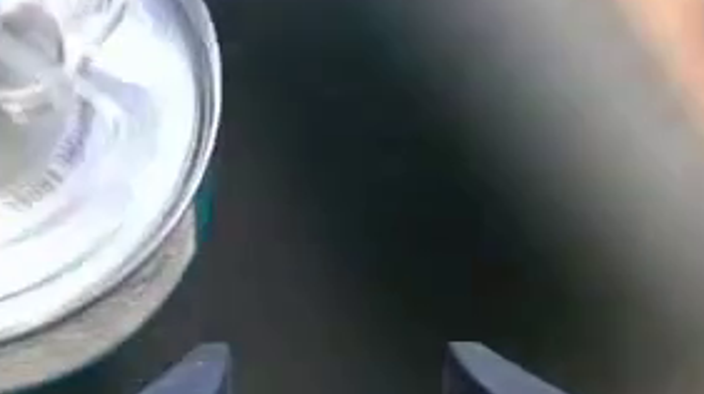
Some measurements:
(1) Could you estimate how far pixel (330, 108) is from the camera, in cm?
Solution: 34
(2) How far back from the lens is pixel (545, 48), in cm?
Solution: 39
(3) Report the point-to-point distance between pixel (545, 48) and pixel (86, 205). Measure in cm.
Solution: 30
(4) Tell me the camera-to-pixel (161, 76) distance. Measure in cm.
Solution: 14
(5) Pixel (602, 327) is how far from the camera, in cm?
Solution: 35
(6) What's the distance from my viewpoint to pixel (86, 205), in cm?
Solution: 13
